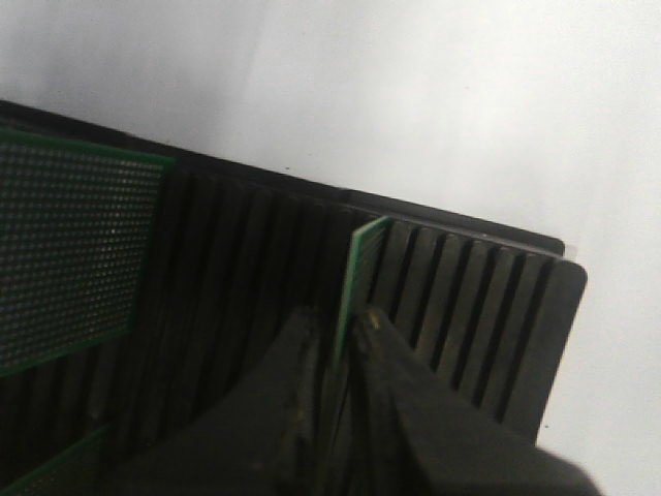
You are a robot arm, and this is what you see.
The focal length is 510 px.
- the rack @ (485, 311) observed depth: 7 inches
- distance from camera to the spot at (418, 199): 8 inches
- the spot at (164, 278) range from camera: 7 inches
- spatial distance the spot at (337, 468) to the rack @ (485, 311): 3 inches
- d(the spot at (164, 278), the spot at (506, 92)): 6 inches
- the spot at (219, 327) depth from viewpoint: 7 inches
